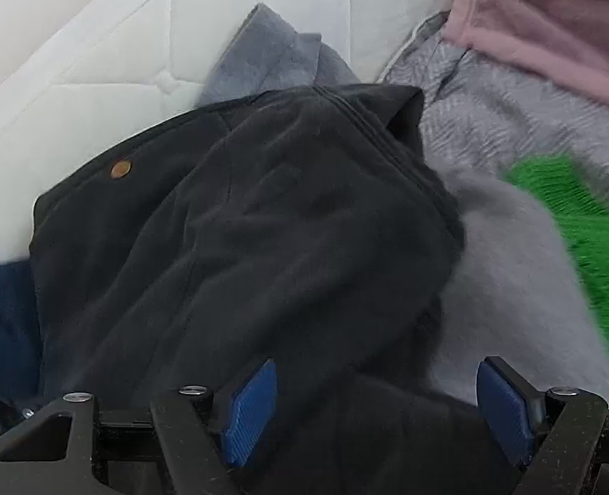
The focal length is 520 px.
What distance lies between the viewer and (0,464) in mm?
64

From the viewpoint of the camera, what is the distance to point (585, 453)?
6.5 centimetres

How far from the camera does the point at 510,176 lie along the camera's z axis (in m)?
0.30

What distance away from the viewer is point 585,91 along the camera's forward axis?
29.0cm

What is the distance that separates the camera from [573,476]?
0.06 meters

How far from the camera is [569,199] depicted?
0.893 feet

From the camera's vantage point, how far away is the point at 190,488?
0.215 feet

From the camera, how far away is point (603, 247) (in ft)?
0.79

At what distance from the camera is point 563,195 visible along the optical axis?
274mm
